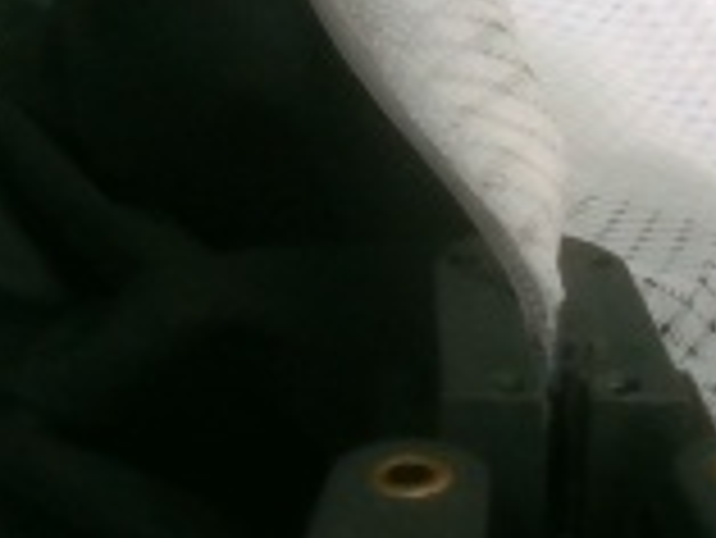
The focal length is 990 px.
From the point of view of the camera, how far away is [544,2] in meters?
0.289

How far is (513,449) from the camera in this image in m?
0.076

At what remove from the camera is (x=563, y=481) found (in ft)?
0.260

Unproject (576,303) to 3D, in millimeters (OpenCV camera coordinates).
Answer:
(21, 3, 94)

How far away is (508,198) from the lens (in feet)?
0.365

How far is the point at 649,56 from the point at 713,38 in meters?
0.026

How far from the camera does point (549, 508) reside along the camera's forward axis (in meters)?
0.078

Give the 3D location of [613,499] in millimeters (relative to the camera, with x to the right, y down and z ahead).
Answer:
(20, 18, 76)

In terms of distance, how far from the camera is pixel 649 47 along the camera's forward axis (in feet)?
0.953

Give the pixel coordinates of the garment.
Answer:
(198, 207)

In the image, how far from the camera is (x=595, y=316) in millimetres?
91

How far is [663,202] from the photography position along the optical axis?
0.244 metres
